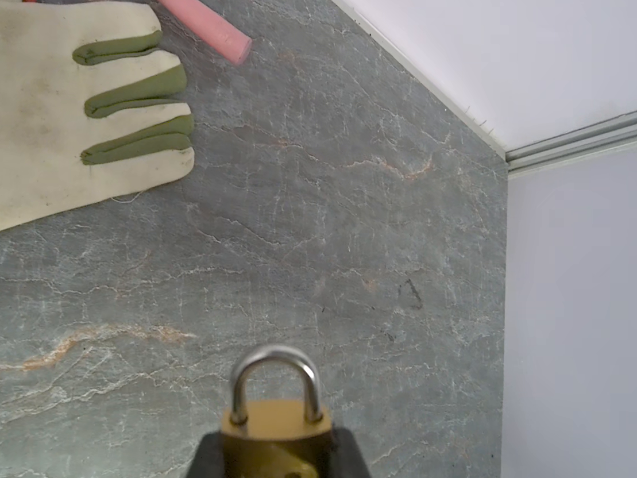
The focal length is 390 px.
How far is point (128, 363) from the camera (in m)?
0.290
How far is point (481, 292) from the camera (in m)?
0.579
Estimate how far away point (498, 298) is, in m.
0.606
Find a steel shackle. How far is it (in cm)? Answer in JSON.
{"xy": [255, 357], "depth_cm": 8.2}
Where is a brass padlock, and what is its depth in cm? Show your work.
Location: (274, 431)
Opposite edges: (222, 432), (331, 432)
Size in the image = 331 - 222 = 109 px
True size: about 2.4 cm
Depth = focal length * true size / size in the image = 390 * 2.4 / 109 = 8.6 cm
